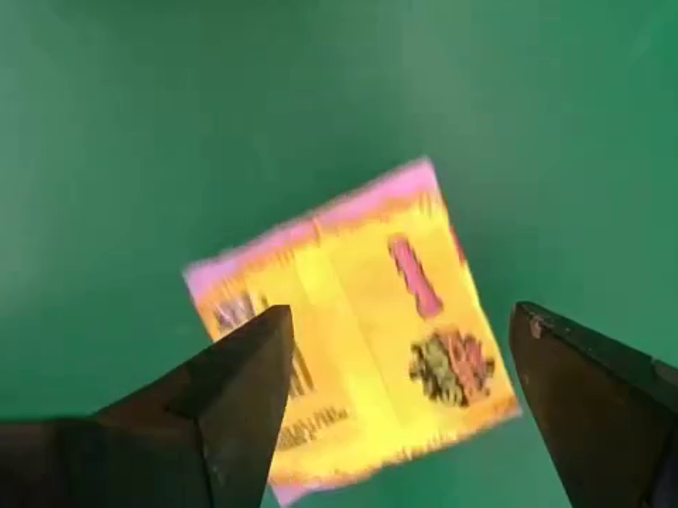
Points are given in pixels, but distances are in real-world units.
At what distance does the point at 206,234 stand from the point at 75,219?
41 millimetres

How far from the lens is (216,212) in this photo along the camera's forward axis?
5.49 inches

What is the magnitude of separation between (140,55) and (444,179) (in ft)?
0.32

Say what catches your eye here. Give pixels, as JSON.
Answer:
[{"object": "yellow candy", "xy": [356, 325]}]

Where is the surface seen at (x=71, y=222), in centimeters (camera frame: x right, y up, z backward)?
(-8.2, 1.0, -14.3)

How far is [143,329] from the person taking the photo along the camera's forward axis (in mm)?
145

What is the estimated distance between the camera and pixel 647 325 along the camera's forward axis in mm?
134

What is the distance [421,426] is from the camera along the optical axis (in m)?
0.13

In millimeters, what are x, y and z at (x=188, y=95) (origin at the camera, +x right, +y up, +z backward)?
(-44, 47, -136)

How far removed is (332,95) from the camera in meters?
0.13

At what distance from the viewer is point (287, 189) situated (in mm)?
137

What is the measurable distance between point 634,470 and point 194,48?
5.62 inches

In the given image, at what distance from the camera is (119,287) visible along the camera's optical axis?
0.473ft

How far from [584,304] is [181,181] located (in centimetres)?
12.6

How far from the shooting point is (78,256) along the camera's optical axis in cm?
14.4
